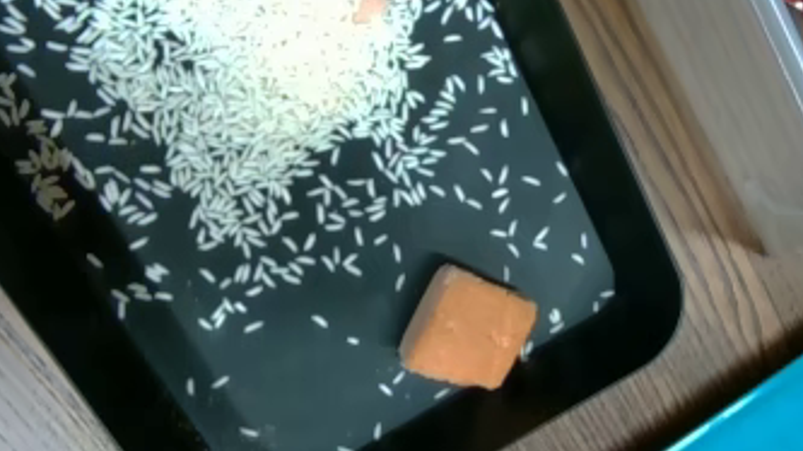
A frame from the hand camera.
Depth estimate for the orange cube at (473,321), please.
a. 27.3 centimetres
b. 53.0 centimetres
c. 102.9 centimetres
a
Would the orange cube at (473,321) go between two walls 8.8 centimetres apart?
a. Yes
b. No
a
